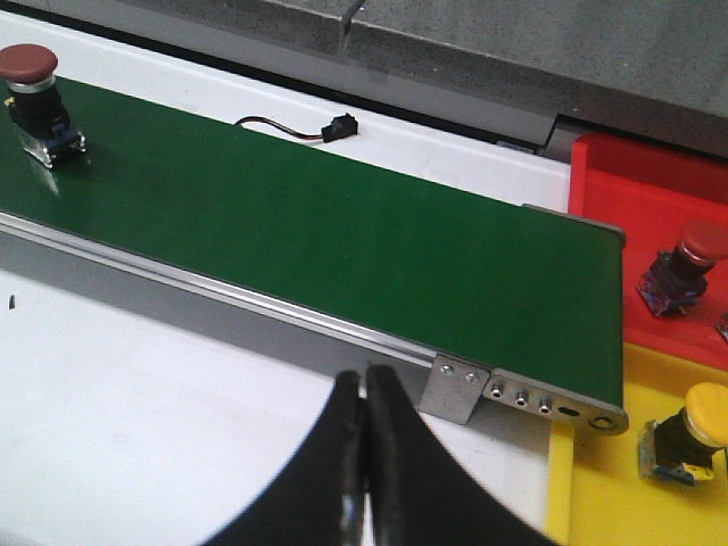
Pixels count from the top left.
[request] The red button @ <26, 63> would end up on which side, right or left, if the picture were turned through 360°?
[reply] left
[request] If the green conveyor had been mistakenly moved to exactly where the red button @ <26, 63> is, which way would it need to go back in the image, left or right?
[reply] right
[request] Sweeping your gaze up the frame from its lower edge, which would you notice first, the red button @ <26, 63> or the yellow button @ <706, 398>?
[reply] the yellow button
[request] Suppose the green conveyor is dragged straight away from the yellow button @ <706, 398>. Which way does it move in the camera's view, left or right?
[reply] left
[request] To centre the yellow tray @ <603, 503> in view, should the wrist camera pan left or right?
[reply] right
